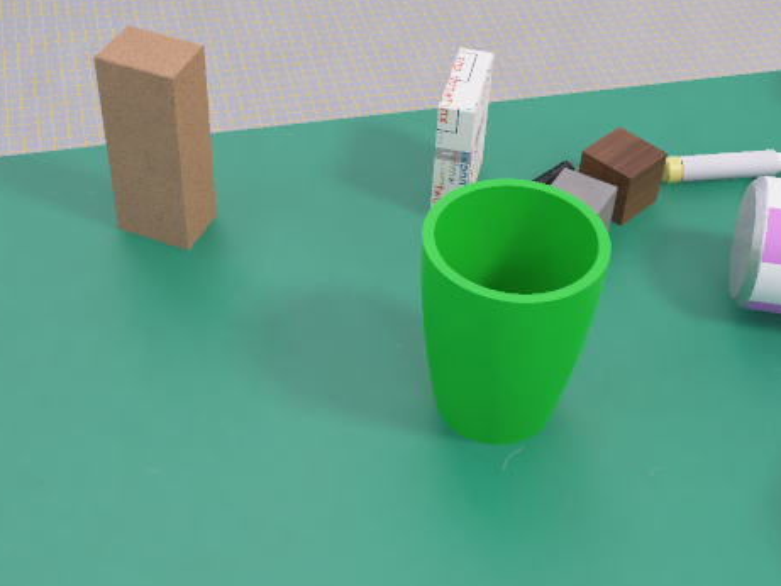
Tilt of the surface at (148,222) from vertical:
0 deg
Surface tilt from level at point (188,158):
90 deg
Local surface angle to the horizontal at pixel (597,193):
1 deg
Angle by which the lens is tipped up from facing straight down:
47 deg
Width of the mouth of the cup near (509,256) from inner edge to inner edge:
6.8 centimetres
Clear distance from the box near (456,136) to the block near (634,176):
5.5 centimetres
